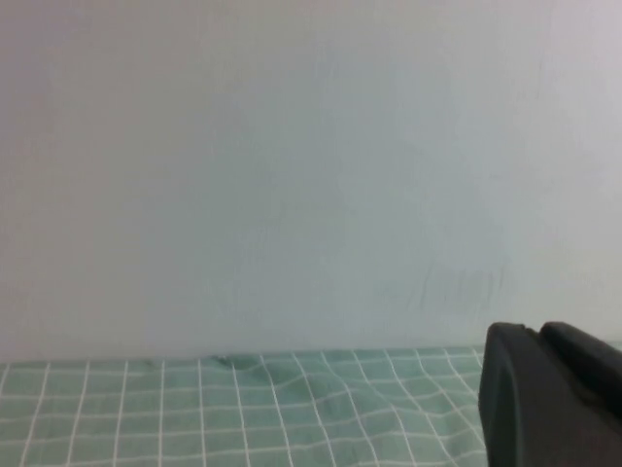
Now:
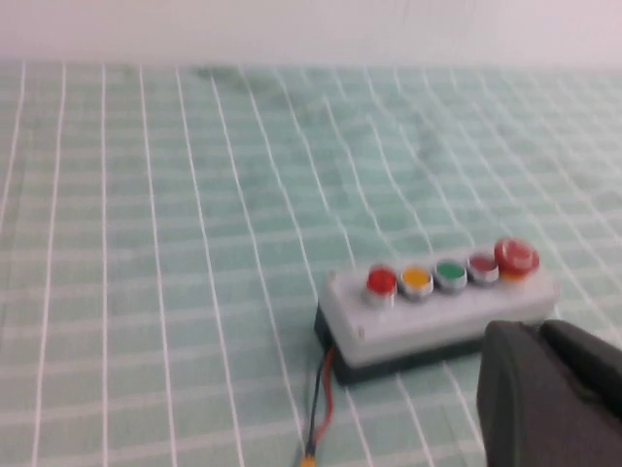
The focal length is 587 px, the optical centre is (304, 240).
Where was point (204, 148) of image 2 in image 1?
[221, 453]
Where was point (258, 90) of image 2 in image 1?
[278, 378]
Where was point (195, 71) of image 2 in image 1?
[217, 360]
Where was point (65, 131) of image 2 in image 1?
[80, 440]
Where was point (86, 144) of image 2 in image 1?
[100, 455]
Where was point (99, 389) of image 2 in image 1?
out of view
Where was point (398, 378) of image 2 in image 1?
out of view
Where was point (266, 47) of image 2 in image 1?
[287, 333]
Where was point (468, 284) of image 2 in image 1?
out of view
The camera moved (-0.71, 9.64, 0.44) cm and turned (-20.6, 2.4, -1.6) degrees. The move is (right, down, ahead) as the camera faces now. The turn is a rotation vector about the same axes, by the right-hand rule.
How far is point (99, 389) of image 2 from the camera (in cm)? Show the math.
In image 1: out of view, so can't triangulate
Depth ≈ 46.4 cm
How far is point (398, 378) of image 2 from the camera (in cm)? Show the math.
In image 1: out of view, so can't triangulate
Depth ≈ 50.1 cm
